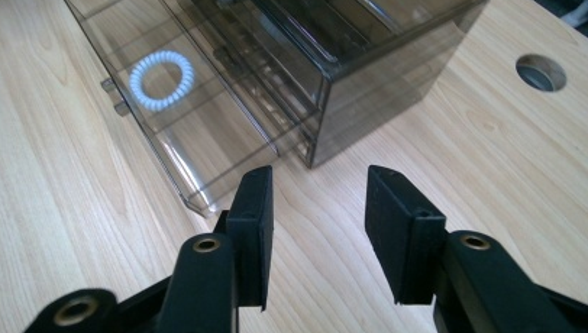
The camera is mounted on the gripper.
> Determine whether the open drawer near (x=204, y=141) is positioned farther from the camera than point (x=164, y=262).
yep
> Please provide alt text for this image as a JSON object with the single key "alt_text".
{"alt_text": "View from above of a black gripper near a translucent drawer unit on a light wooden table, with a pale blue coiled ring in the open drawer."}
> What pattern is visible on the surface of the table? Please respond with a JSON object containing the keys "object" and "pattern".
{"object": "table", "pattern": "light wood grain"}
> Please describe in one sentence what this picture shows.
A black two-fingered gripper is positioned above a light wooden surface, facing a translucent smoky-coloured case with an open drawer that holds a pale blue coiled ring.
